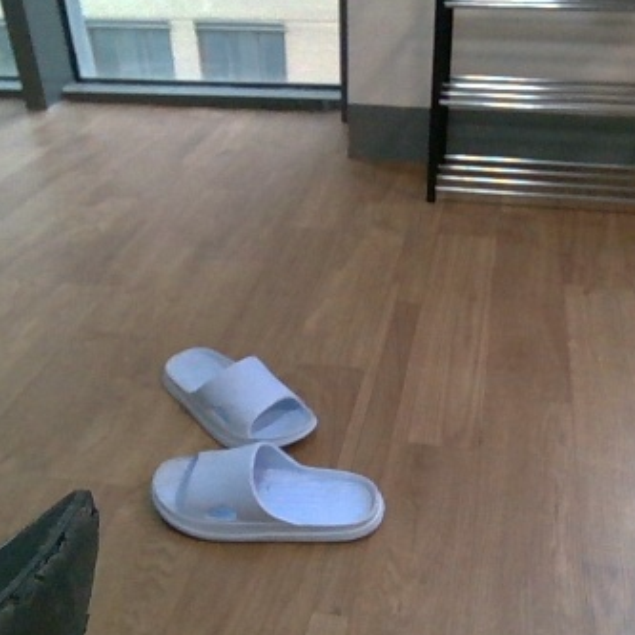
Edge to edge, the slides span one hundred seven millimetres.
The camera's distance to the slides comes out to eight hundred seventy-nine millimetres.
